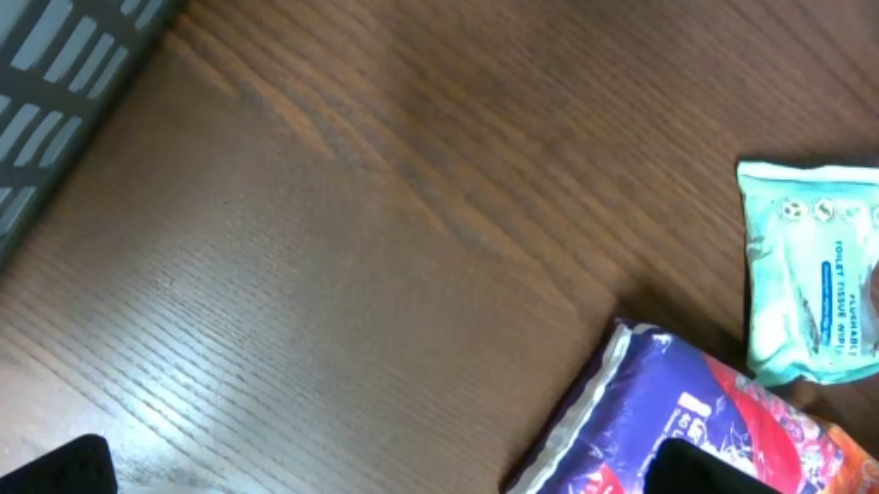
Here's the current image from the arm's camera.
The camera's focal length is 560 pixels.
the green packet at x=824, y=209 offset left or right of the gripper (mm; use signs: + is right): 245
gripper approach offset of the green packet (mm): 216
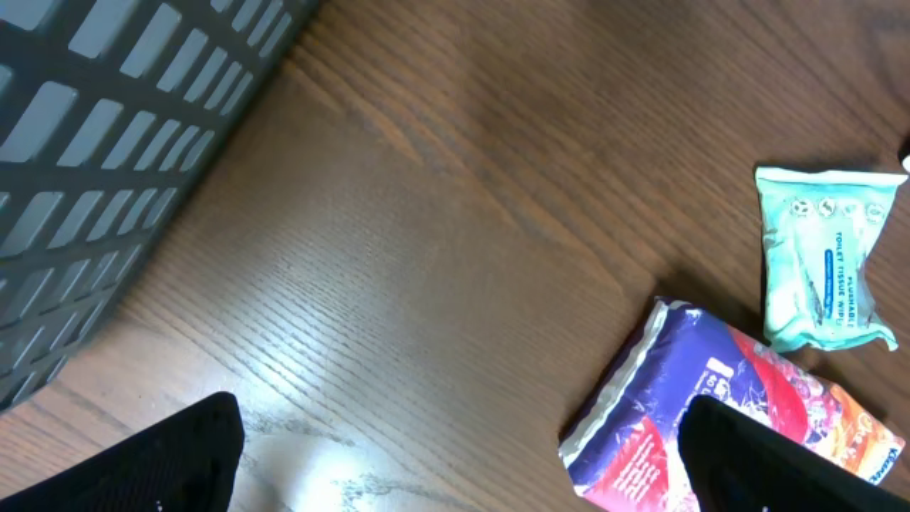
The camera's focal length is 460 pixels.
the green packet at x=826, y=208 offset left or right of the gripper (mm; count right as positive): 235
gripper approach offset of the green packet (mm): 206
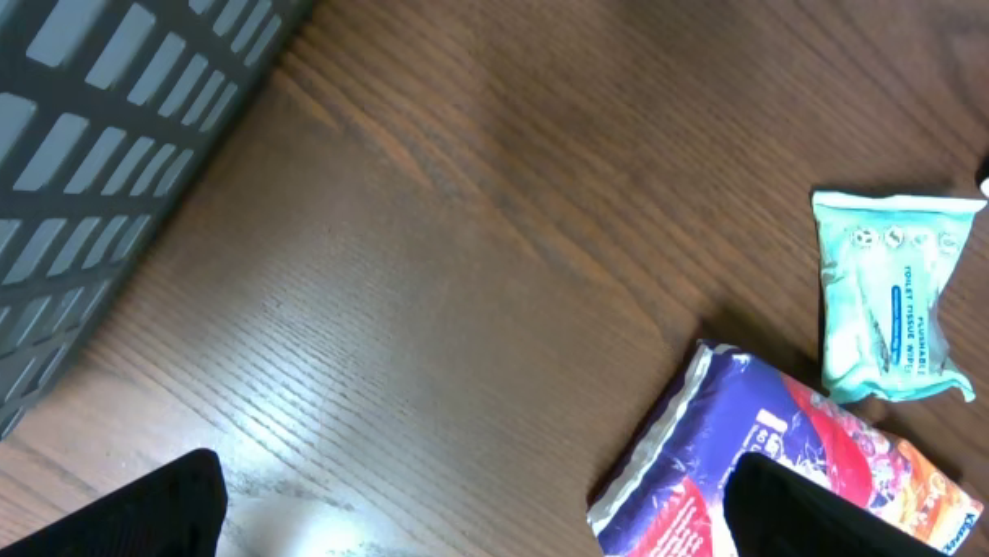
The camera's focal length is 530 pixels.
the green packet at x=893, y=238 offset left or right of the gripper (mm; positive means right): 235
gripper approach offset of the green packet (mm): 205
